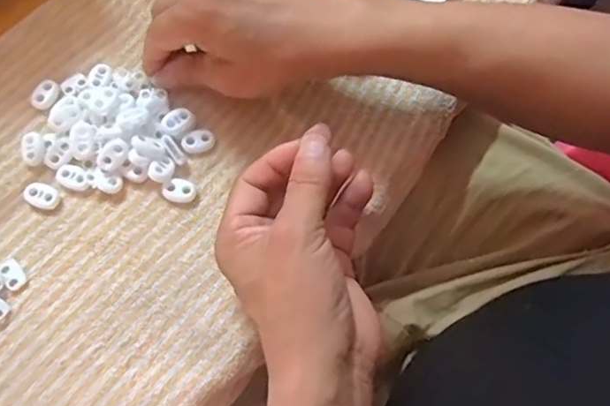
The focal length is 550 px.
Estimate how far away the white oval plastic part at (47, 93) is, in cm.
37.8
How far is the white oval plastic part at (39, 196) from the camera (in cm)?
35.2
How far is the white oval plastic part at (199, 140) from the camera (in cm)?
37.1
